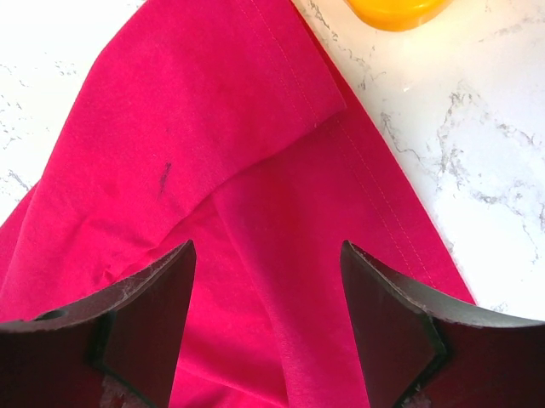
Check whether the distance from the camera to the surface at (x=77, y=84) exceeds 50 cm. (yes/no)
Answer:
No.
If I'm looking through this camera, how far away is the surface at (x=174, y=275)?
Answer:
About 11.7 cm from the camera.
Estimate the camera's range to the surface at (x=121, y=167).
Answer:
20.6 cm, roughly.
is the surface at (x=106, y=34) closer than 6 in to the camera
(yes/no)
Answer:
No.
